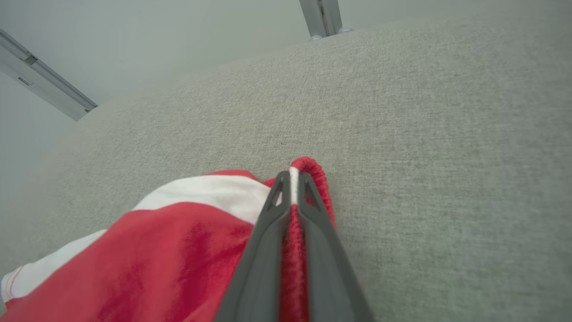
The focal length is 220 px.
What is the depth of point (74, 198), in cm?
22.8
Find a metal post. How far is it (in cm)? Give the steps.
Location: (322, 18)
Edges: (305, 20), (339, 13)
Size in pixels = √((339 − 305)² + (20 − 13)²) = 35 px
True size ≈ 7.5 cm
Distance from the camera = focal length × true size / size in pixels = 220 × 7.5 / 35 = 47.1 cm
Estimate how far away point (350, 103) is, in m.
0.15
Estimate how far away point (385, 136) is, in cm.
12.7
